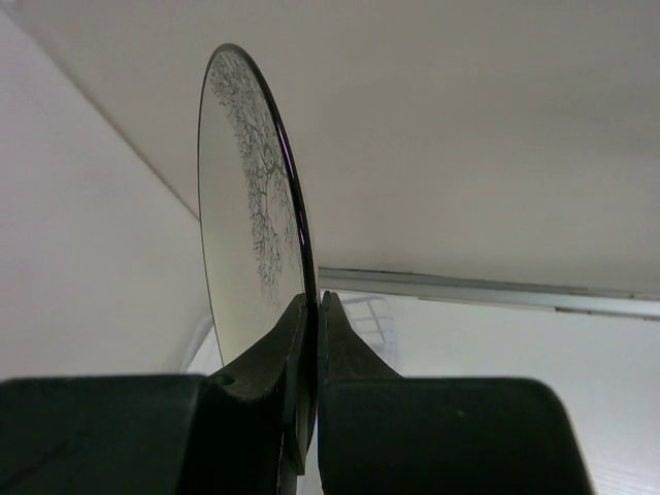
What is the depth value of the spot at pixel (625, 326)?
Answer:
Approx. 489 mm.
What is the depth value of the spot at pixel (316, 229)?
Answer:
Approx. 673 mm.
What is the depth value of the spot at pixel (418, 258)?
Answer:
Approx. 633 mm.
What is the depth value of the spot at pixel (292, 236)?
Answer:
Approx. 164 mm.
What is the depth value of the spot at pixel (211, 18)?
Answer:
Approx. 431 mm.
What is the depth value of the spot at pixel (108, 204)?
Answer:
Approx. 635 mm.
